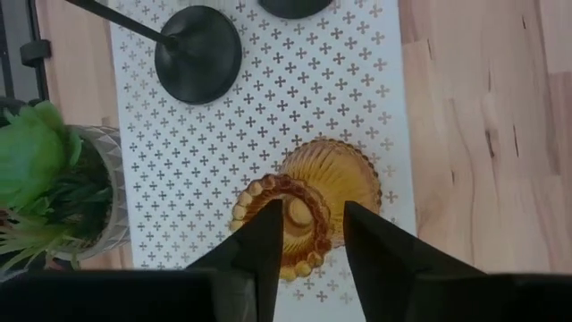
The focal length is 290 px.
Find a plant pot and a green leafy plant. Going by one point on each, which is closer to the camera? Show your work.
Plant pot: at (102, 135), depth ≈ 27.3 cm
Green leafy plant: at (56, 192), depth ≈ 23.5 cm
Depths: 23.5 < 27.3
Closer: green leafy plant
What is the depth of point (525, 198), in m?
0.263
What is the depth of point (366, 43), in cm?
17.5
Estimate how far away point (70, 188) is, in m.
0.240
